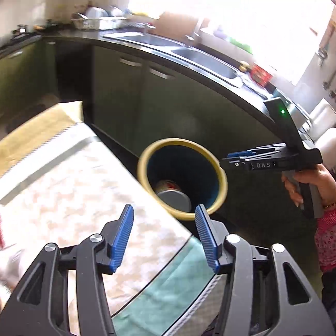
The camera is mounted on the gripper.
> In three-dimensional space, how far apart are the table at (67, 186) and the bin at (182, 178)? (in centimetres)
It's about 37 cm.
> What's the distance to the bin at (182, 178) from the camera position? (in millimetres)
Roughly 534 mm from the viewpoint.
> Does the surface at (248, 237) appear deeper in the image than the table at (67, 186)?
yes
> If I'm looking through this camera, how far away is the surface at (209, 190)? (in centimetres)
Roughly 44 cm.
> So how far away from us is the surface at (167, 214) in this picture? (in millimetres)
271 mm, roughly.
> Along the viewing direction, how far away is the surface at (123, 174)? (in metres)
Its depth is about 0.29 m.
